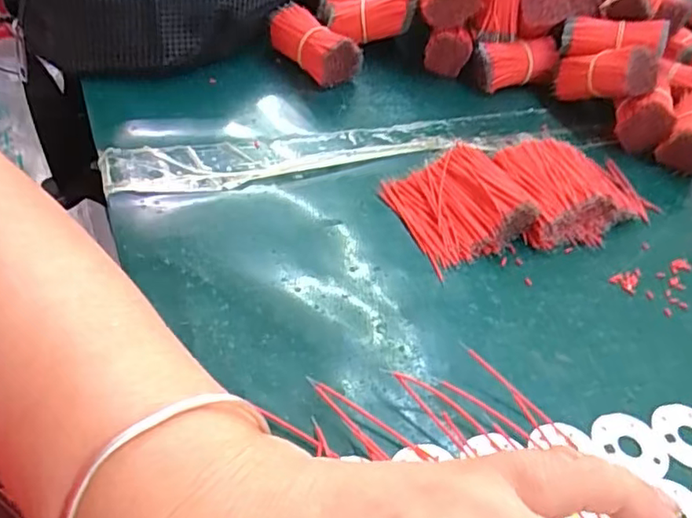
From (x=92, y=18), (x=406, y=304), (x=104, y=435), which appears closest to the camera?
(x=104, y=435)

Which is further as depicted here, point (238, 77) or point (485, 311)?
point (238, 77)

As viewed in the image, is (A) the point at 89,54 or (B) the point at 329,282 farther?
(A) the point at 89,54

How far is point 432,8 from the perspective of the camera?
0.45 meters

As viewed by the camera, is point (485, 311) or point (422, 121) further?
point (422, 121)

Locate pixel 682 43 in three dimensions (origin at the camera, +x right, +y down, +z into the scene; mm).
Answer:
(267, -171, 499)

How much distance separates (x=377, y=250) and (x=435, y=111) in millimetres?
161

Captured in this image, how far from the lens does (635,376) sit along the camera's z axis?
291 millimetres

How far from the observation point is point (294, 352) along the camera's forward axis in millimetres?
272

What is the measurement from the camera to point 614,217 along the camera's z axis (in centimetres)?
36.9

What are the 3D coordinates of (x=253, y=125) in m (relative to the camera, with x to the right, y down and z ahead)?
(-0.062, -0.089, 0.402)

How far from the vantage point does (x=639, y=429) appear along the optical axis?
269 millimetres

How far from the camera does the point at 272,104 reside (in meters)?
0.42

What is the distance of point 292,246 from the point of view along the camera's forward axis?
0.32 meters

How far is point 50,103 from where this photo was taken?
18.77 inches

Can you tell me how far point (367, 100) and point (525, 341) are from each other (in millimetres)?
221

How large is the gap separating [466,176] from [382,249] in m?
0.07

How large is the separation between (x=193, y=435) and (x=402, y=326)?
146mm

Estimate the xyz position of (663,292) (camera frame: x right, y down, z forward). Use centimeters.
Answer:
(17.2, 1.8, 33.8)

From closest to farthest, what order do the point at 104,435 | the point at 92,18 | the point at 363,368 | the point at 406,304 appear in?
the point at 104,435 < the point at 363,368 < the point at 406,304 < the point at 92,18

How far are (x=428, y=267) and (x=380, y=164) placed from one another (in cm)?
8.9

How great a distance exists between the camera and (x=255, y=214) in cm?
33.3

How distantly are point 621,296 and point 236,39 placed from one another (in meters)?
0.31
